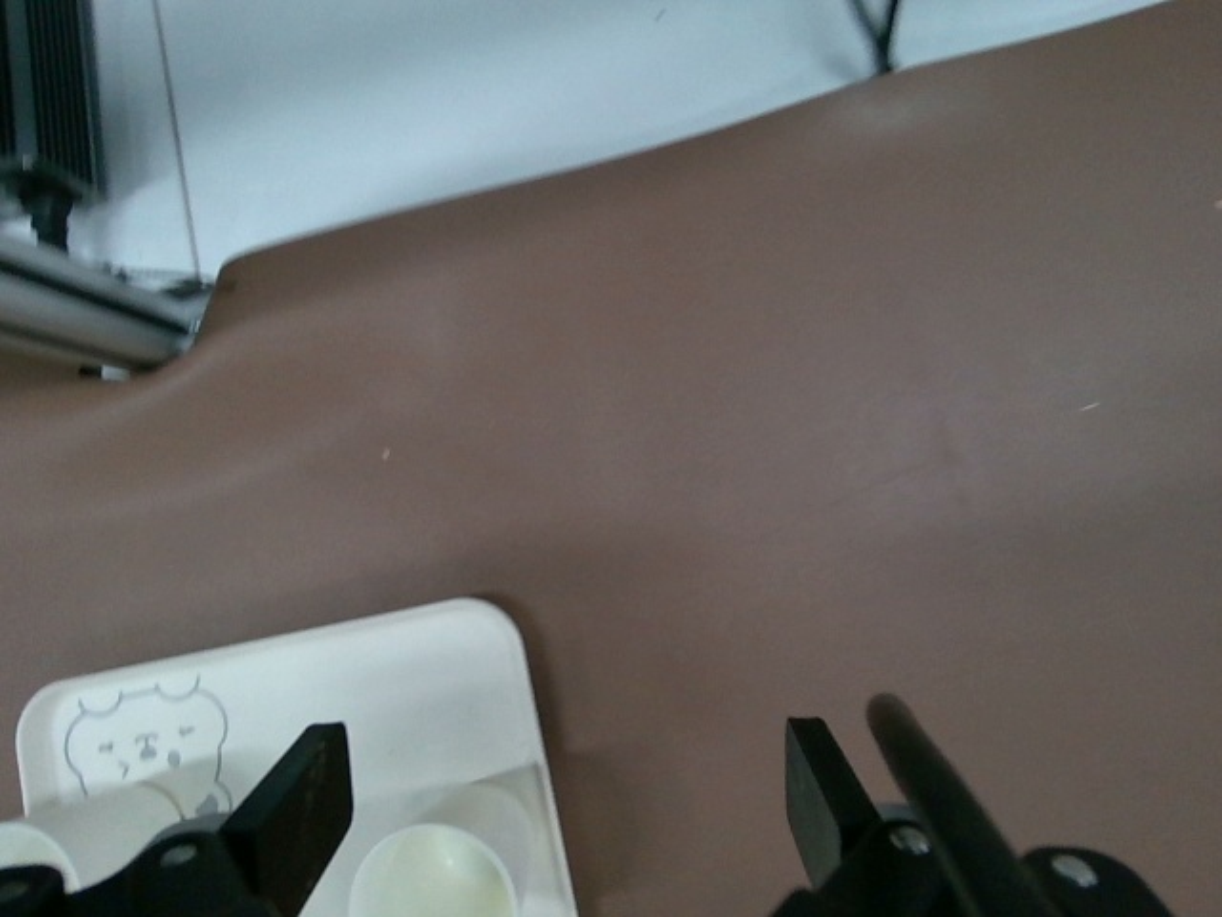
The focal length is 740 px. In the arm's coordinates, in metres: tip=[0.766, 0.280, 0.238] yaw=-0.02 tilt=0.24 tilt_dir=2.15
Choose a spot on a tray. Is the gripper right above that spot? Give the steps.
Tray: at (384, 709)
Spot straight below the gripper: (653, 608)
Gap right in the picture: about -0.150 m
Gap up in the picture: about -0.056 m
Picture right, in the arm's axes = (cos(yaw), sin(yaw)) = (cos(-0.02), sin(-0.02)) = (1.000, -0.020)
Picture up, in the arm's axes = (-sin(yaw), cos(yaw)) = (0.020, 1.000)
Move = gap right * picture right + gap up * picture up = -0.150 * (1.000, -0.020) + (-0.056) * (0.020, 1.000) = (-0.151, -0.053) m
New position = tip + move = (0.766, 0.280) + (-0.151, -0.053) = (0.615, 0.227) m
Distance to move = sqrt((-0.151)^2 + (-0.053)^2) = 0.160 m
Lined up (within 0.02 m)? 0.160 >= 0.02, so no
